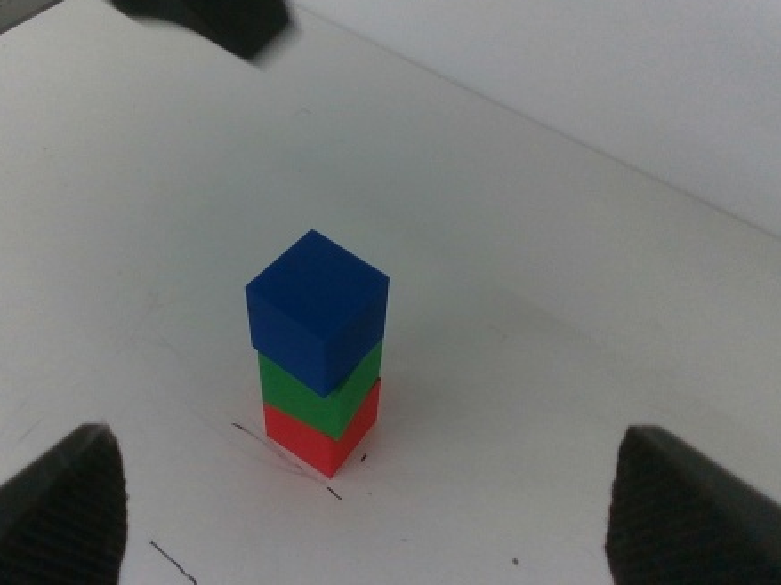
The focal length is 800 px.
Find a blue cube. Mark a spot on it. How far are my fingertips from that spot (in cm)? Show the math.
Where the fingertips would meet: pixel (366, 485), depth: about 11.9 cm
Blue cube: pixel (319, 292), depth: about 38.2 cm
Ahead = object depth - fingertip depth = 38.2 - 11.9 = 26.3 cm
Right of the fingertips: about -0.6 cm
Down from the fingertips: about -2.1 cm
Total distance = sqrt(ahead^2 + right^2 + down^2) = sqrt(26.3^2 + (-0.6)^2 + (-2.1)^2) = 26.4 cm
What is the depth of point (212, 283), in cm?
57.1
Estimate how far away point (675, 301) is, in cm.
57.1
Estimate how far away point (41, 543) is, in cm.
8.7
